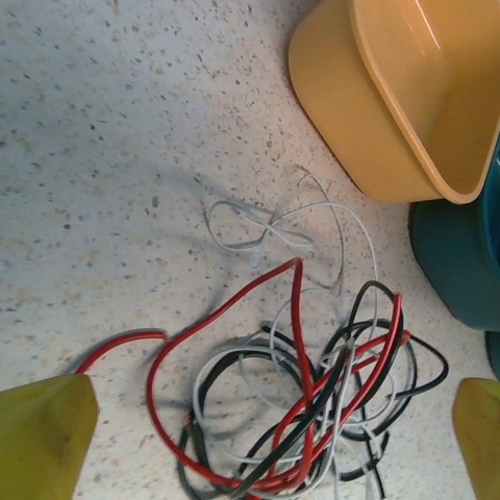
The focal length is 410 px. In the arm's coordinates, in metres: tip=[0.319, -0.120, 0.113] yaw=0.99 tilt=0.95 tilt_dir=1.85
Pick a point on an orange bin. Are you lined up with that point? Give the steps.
Orange bin: pixel (403, 82)
Where the gripper would land if lowered vertically: (109, 365)
Offset right in the image ≈ 0.232 m
Offset up in the image ≈ 0.225 m
Image right, in the arm's axes = (cos(yaw), sin(yaw)) = (cos(0.99), sin(0.99)) = (0.549, 0.836)
Image up, in the arm's axes = (-sin(yaw), cos(yaw)) = (-0.836, 0.549)
Move = offset right × image right + offset up × image up = 0.232 × (0.549, 0.836) + 0.225 × (-0.836, 0.549) = (-0.061, 0.317) m
New position = tip + move = (0.319, -0.120) + (-0.061, 0.317) = (0.258, 0.197) m
Distance to move = √((-0.061)² + 0.317²) = 0.323 m
Lined up (within 0.02 m)? 0.323 ≥ 0.02, so no
